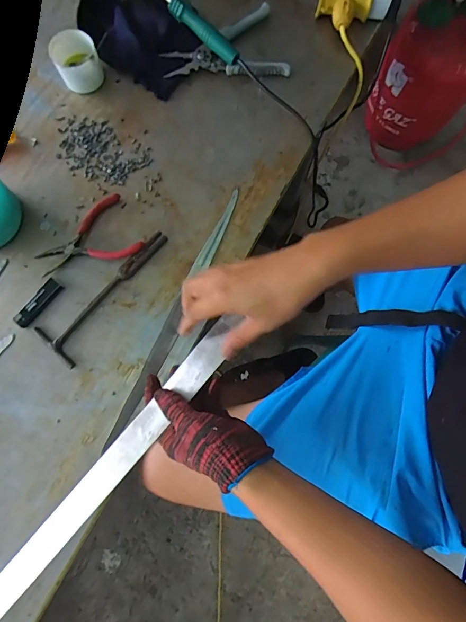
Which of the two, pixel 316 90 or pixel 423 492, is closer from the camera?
pixel 423 492

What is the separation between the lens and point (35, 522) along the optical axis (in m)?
0.484

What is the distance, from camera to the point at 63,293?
1.777 ft

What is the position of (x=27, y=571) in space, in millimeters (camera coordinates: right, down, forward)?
(-244, 310, 452)

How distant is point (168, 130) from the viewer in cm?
59.1

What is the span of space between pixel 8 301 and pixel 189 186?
1.010ft

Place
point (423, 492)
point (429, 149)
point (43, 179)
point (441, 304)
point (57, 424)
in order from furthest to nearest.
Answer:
point (429, 149) → point (43, 179) → point (57, 424) → point (441, 304) → point (423, 492)

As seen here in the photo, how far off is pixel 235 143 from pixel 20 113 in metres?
0.338

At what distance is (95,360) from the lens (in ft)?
1.728

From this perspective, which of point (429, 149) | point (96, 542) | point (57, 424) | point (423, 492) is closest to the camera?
point (423, 492)

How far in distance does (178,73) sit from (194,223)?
0.801ft

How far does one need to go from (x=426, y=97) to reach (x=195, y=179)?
3.205 feet

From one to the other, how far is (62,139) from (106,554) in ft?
3.830

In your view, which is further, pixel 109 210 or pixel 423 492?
pixel 109 210

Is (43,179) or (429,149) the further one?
(429,149)

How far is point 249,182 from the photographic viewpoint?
0.575m

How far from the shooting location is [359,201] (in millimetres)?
1386

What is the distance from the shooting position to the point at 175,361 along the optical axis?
53.4cm

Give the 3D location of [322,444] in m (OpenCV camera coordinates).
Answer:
(0.109, 0.163, 0.465)

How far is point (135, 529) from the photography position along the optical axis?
1175 millimetres

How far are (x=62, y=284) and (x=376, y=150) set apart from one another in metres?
1.294

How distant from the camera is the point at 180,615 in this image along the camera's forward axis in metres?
1.138

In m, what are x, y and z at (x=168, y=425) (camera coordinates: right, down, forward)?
(-0.073, 0.128, 0.426)
